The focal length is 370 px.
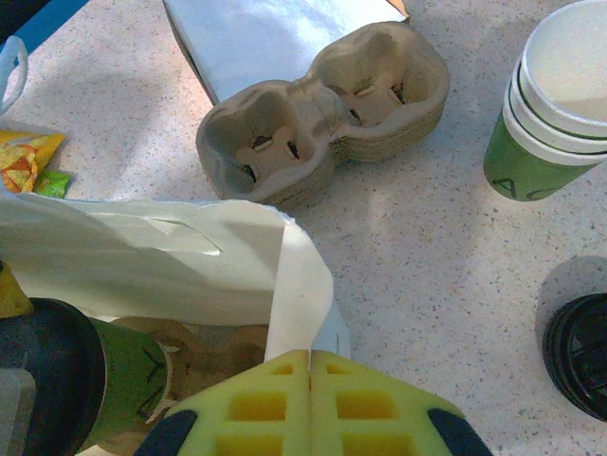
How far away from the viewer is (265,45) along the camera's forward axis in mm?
395

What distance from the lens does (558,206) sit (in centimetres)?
32.5

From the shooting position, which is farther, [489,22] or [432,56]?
[489,22]

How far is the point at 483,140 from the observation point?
356 millimetres

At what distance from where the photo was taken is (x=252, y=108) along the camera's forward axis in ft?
1.066

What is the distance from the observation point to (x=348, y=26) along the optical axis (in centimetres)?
38.4

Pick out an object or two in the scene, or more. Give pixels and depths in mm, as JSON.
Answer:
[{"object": "flat bag", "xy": [276, 39], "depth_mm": 394}, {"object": "empty spare carrier", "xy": [322, 105], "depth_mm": 305}]

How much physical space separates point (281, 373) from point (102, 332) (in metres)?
0.161

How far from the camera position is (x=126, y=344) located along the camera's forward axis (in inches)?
8.49

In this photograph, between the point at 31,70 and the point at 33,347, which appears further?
the point at 31,70

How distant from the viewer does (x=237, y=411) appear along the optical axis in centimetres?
7.0

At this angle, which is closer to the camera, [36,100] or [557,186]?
[557,186]

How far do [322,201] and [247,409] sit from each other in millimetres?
302

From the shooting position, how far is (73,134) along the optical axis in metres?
0.452

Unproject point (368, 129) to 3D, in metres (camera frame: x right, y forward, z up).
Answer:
(0.050, 0.292, 0.080)

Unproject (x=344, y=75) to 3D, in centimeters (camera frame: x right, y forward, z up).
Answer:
(3.6, 33.5, 14.1)

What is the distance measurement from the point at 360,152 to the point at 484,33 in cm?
22.1

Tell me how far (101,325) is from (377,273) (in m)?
0.221
